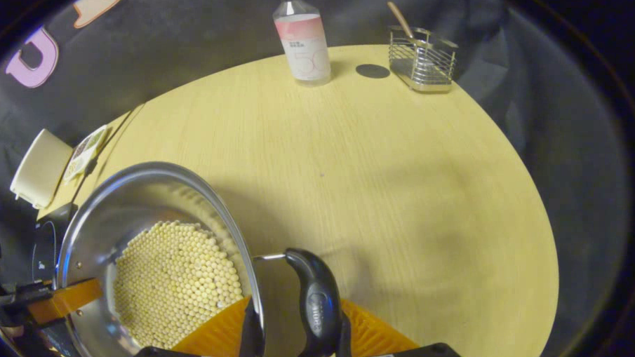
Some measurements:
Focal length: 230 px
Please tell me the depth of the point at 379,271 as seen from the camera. 6.7 in
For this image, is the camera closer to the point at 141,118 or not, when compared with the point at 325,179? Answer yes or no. No
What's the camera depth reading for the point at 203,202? 6.5 in
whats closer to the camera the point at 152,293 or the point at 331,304 The point at 331,304
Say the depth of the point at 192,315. 5.9 in
